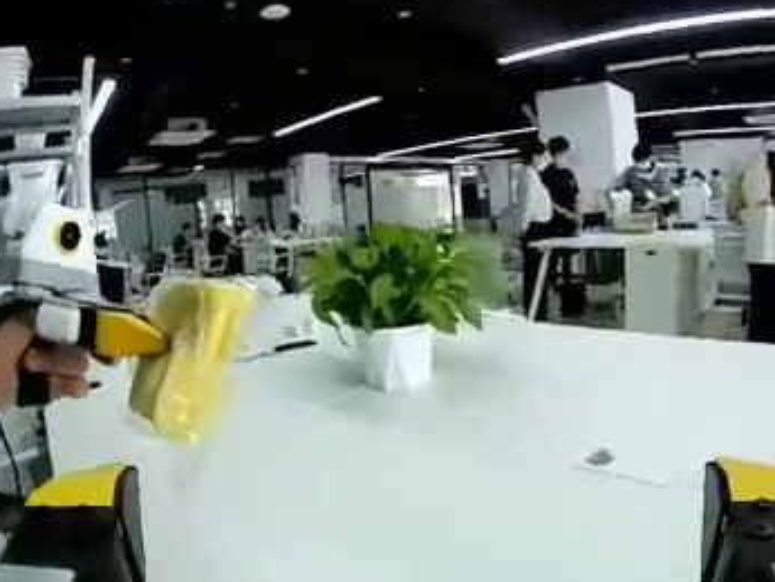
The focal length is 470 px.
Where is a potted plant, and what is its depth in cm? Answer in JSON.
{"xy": [402, 283], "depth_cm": 83.4}
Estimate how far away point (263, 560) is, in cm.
40.4
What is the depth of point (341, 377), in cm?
96.8
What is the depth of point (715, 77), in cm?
472.2
